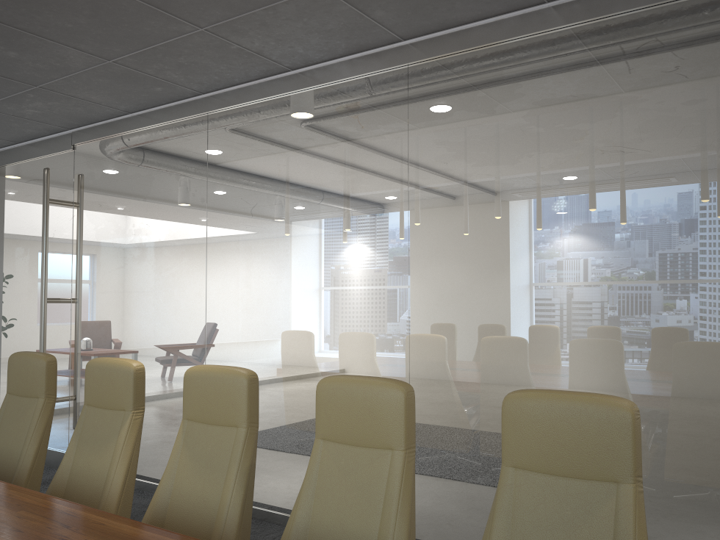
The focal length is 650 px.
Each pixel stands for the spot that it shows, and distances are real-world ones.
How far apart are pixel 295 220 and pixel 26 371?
214 centimetres

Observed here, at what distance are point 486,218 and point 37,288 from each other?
5.24 meters

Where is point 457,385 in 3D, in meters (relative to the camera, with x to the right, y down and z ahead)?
(0.63, 0.75, 4.21)

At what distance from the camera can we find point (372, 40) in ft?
14.8

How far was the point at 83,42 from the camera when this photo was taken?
178 inches

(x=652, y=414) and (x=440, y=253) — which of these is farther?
(x=440, y=253)

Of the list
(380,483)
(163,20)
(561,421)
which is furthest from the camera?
(163,20)

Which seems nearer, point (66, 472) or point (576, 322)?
point (66, 472)

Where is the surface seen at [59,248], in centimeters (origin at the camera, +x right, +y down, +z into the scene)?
(-316, -22, 685)

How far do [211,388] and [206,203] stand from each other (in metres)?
2.96

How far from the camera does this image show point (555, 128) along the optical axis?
12.9ft

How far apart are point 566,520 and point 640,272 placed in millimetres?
2002

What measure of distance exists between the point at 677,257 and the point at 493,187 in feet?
3.80

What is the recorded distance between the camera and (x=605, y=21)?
378 cm

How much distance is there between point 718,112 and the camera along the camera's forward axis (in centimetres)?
343

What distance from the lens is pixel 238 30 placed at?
14.2ft

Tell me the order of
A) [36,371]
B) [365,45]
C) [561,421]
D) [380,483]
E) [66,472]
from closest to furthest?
[561,421] < [380,483] < [66,472] < [36,371] < [365,45]

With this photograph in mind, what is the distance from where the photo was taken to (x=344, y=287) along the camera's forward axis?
15.6 feet

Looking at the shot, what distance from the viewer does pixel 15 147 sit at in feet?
24.3

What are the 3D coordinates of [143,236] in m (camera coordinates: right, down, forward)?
(-2.02, -0.31, 6.08)

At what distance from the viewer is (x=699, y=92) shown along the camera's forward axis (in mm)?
3491

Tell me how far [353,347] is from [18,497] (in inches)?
96.9

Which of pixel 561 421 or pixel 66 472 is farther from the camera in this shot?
pixel 66 472
